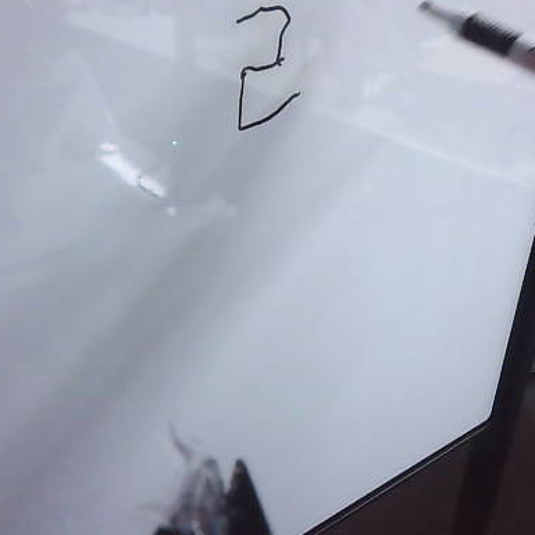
How should I move, left or right, to get my gripper in line with the whiteboard at <106, 300>?
left

Is the separation between the marker pen at <507, 36> and the tool tip below 15 cm? Reply YES or NO.
NO

how far forward must the claw go to be level with the whiteboard at <106, 300>
(Unit: cm)
about 22.0 cm

